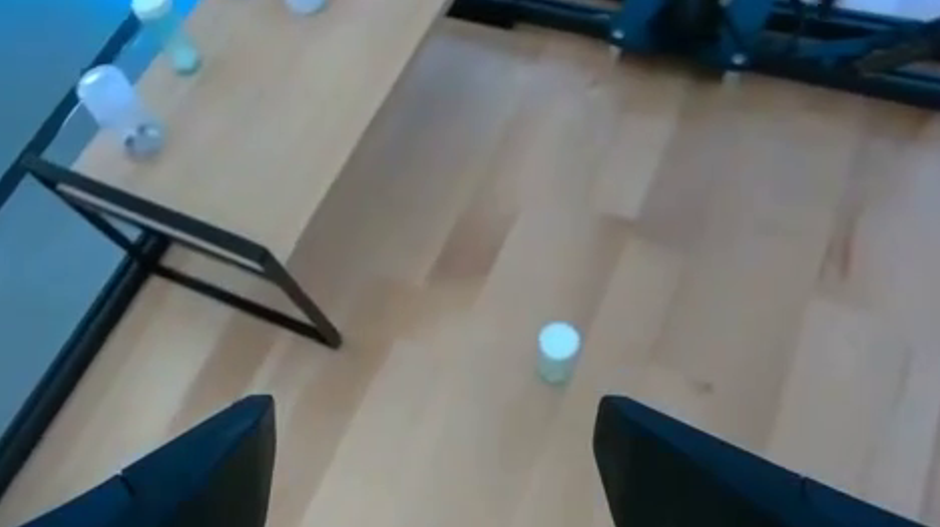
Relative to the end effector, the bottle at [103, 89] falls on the left.
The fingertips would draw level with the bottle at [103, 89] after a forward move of 0.348m.
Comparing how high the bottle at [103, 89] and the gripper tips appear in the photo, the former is higher.
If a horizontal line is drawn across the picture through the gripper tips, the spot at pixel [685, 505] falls below it.
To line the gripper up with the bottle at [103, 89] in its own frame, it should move 0.188m left and 0.055m up.
